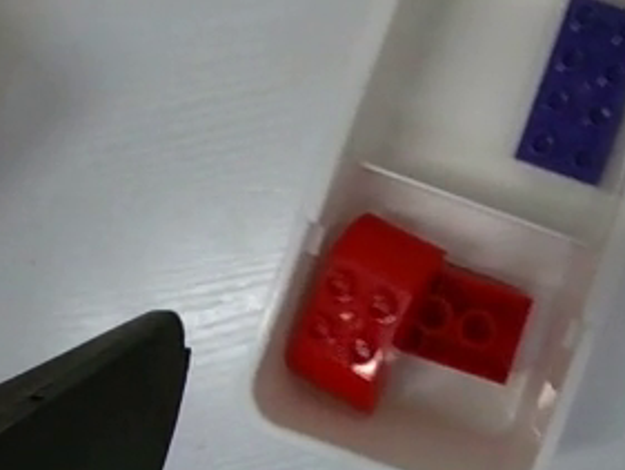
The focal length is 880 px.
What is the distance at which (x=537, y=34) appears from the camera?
1.033 feet

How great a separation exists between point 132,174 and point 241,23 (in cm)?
7.1

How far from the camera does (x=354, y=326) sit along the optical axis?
0.289 m

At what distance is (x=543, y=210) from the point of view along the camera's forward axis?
0.313 meters

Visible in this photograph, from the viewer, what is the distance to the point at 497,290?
29.7 cm

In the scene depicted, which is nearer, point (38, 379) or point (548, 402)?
point (38, 379)

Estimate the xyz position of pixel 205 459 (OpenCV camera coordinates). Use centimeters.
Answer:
(-3.9, 8.5, 34.2)

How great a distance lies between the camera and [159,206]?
0.346m

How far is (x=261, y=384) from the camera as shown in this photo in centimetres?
28.2

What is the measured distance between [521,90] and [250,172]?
10.7 cm

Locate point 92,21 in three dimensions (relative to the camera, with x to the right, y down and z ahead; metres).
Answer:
(-0.083, -0.082, 0.351)

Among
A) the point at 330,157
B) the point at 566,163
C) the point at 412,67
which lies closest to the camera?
the point at 330,157

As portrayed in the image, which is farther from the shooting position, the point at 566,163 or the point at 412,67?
the point at 412,67

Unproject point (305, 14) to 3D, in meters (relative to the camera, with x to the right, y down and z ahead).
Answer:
(-0.002, -0.084, 0.336)

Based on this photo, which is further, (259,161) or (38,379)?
(259,161)

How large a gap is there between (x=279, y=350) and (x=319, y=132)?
0.293 feet

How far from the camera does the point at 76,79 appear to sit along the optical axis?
352 mm

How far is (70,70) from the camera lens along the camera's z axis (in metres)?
0.353

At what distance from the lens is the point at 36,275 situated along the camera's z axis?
1.163 feet

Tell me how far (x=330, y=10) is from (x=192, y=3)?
5.3cm

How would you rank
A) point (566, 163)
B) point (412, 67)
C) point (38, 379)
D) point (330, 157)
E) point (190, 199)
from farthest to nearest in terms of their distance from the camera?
point (190, 199) > point (412, 67) > point (566, 163) > point (330, 157) > point (38, 379)

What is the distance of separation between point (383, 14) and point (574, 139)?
0.085 metres

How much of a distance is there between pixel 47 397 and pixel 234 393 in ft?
0.762
